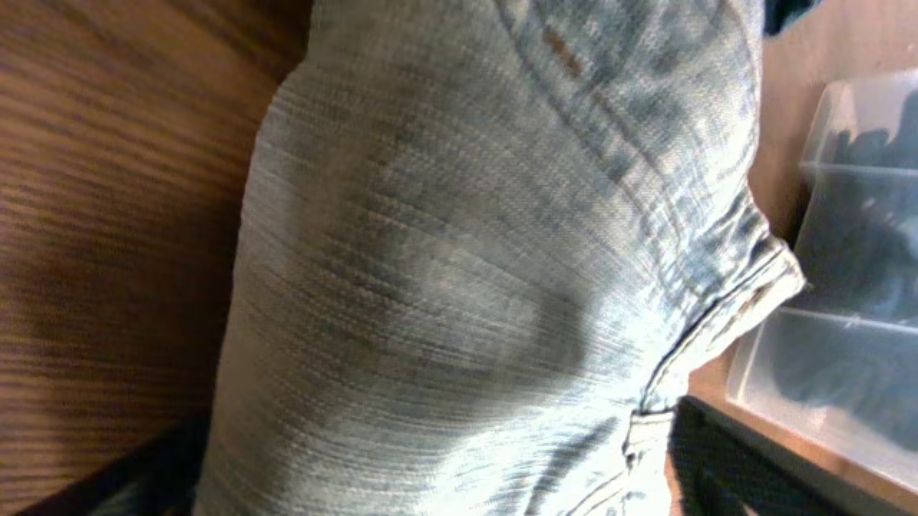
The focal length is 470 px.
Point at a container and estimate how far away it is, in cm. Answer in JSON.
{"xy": [824, 371], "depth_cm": 28.9}
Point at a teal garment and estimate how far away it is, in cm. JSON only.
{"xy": [511, 255], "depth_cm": 6.9}
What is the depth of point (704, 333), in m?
0.148
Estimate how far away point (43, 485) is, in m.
0.079
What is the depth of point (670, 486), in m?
0.192
